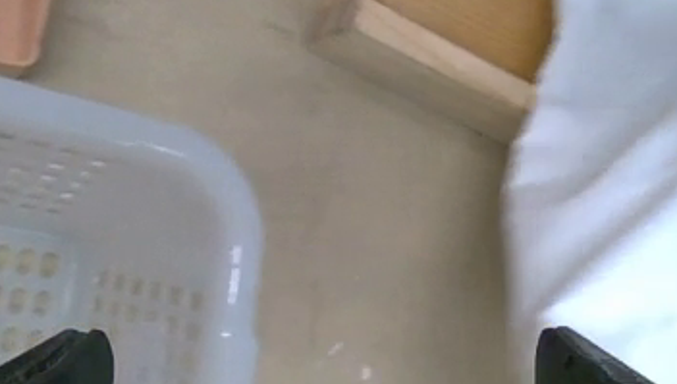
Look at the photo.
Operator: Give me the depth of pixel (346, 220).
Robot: Roughly 412 mm from the viewpoint.
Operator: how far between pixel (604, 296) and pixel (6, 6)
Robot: Just about 272 mm.
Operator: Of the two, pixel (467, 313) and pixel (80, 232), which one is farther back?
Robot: Pixel (467, 313) sits farther back.
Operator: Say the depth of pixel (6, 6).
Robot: 339 mm from the camera.
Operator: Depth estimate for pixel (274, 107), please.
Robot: Roughly 396 mm from the viewpoint.
